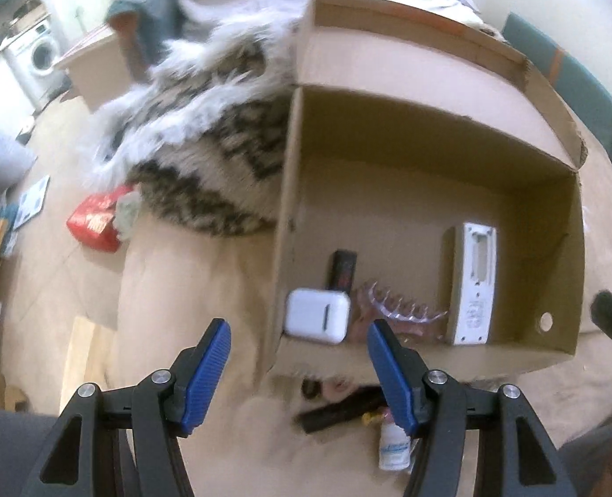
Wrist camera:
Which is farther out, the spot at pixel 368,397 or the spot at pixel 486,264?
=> The spot at pixel 486,264.
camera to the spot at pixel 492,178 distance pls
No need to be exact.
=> Around 23 cm.
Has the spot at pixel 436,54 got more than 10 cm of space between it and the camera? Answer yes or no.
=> Yes.
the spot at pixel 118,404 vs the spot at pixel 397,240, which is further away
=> The spot at pixel 397,240.
